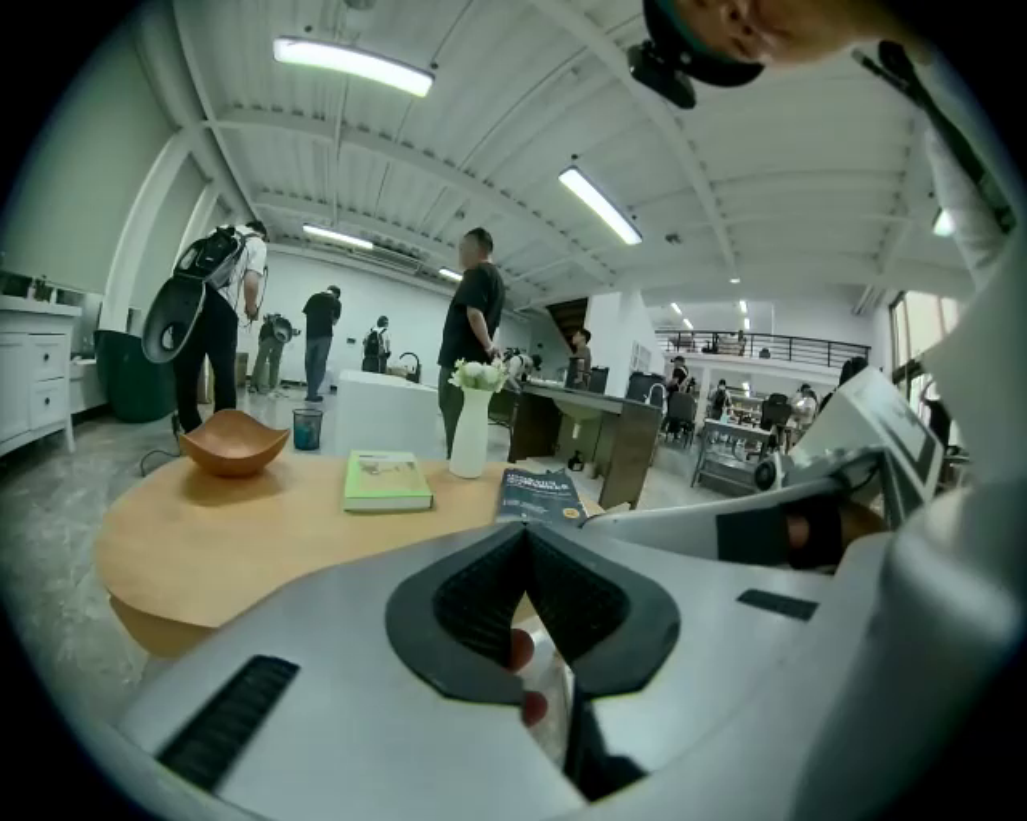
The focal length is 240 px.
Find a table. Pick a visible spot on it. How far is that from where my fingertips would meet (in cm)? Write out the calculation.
Where the fingertips would meet: at (535, 517), depth ≈ 11.0 cm
Table: at (626, 443), depth ≈ 109.9 cm
Forward = object depth - fingertip depth = 109.9 - 11.0 = 98.9 cm
Right of the fingertips ≈ 50.7 cm
Down from the fingertips ≈ 12.4 cm
Straight-line distance = √(forward² + right² + down²) = √(98.9² + 50.7² + 12.4²) = 111.8 cm
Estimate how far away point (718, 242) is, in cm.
199.7
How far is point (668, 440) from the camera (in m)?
3.35
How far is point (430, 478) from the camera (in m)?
0.55
